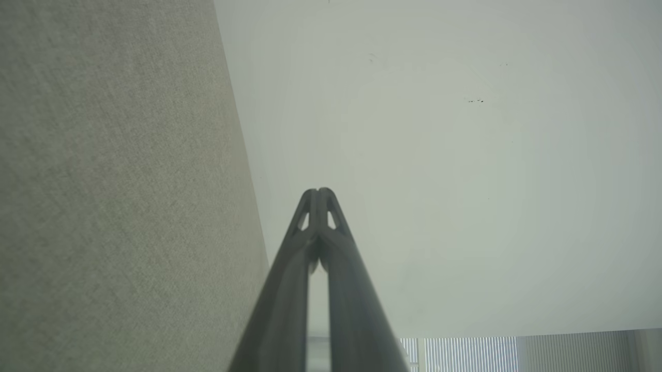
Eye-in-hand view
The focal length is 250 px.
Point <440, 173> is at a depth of 73 cm.
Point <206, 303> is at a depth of 28 cm.
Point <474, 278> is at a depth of 89 cm.
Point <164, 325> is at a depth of 21 cm.
